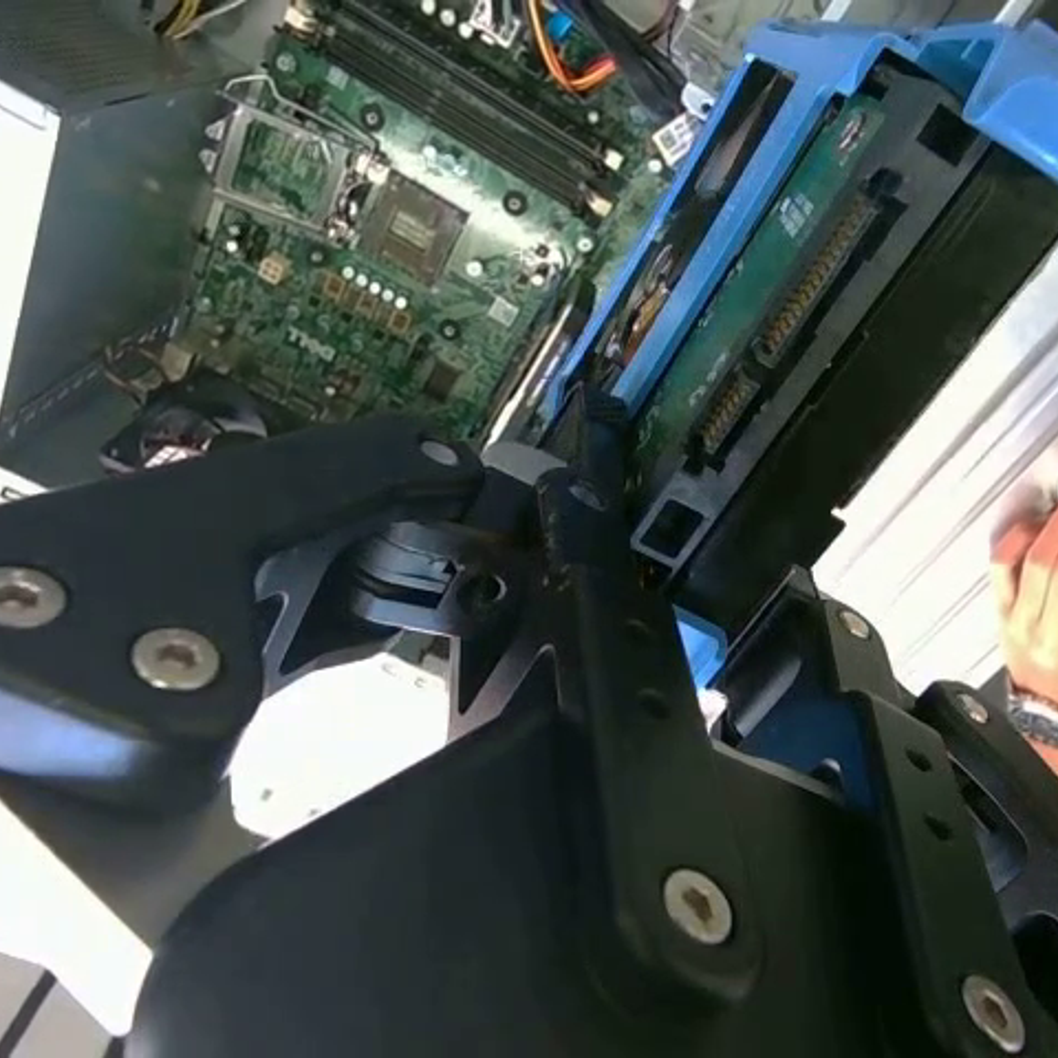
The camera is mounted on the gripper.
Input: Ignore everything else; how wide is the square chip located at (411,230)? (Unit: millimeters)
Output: Something like 42 millimeters.
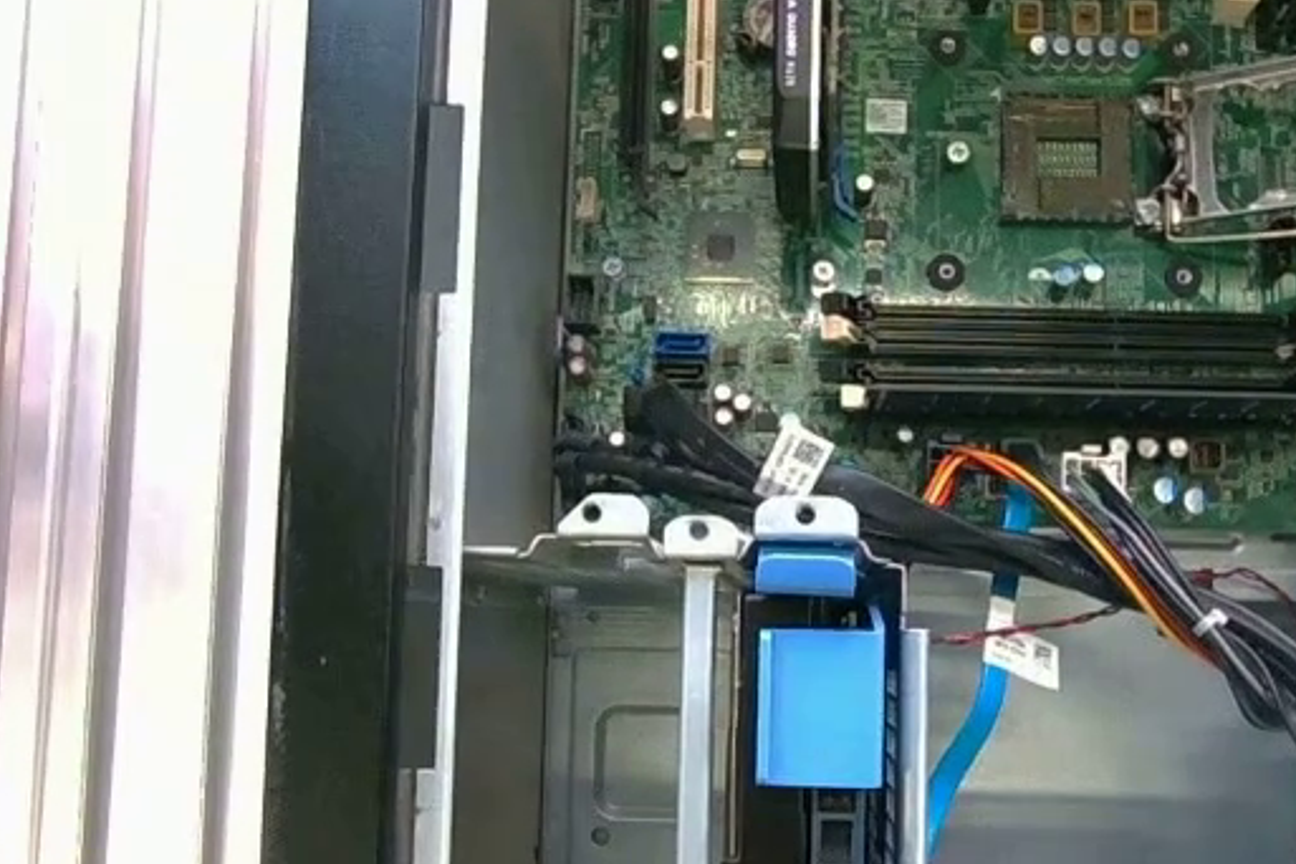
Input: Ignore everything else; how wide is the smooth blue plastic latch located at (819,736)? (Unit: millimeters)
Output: Something like 21 millimeters.
